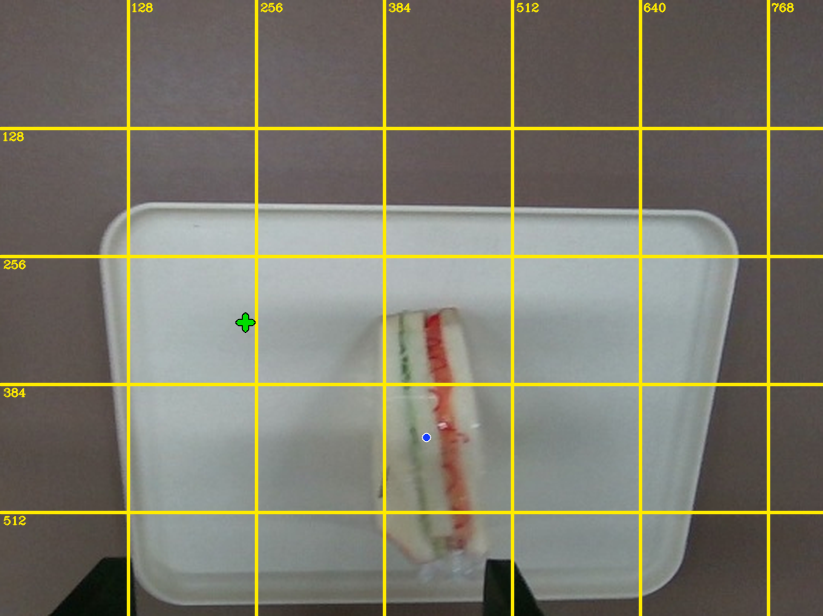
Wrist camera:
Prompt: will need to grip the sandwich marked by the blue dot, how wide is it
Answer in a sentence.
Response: The true width of the sandwich marked by the blue dot is 2.5 in.

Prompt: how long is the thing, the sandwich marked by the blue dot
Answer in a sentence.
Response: In real life, the sandwich marked by the blue dot is about 6.0 in long.

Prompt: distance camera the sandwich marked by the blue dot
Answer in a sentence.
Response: The estimated depth of the sandwich marked by the blue dot from the camera is 12.7 in.

